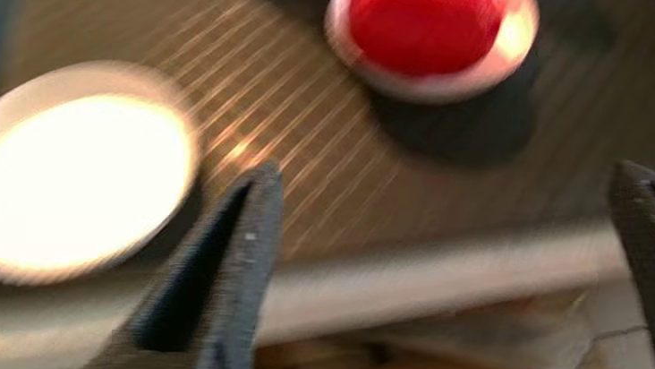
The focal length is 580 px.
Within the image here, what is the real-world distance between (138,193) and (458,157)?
5.64 inches

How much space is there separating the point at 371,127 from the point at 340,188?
3.7cm

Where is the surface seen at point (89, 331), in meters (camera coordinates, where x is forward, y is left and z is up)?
(0.237, 0.093, -0.058)

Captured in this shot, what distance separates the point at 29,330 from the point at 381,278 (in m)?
0.140

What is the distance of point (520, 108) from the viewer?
10.89 inches

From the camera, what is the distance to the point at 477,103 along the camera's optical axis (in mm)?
280

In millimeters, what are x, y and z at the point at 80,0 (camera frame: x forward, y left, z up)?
(332, 133, 100)

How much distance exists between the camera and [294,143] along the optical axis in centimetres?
27.5

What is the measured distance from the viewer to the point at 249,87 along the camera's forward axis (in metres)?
0.294

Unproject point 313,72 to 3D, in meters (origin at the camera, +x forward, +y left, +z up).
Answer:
(0.296, 0.006, 0.057)

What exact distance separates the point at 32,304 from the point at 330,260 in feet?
0.394

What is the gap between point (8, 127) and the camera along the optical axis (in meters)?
0.282

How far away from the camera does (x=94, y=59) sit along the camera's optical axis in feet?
1.014

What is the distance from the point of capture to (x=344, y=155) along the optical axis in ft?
0.884

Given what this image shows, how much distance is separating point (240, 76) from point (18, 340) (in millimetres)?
151

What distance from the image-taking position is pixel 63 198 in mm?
261

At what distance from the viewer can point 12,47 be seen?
12.51 inches
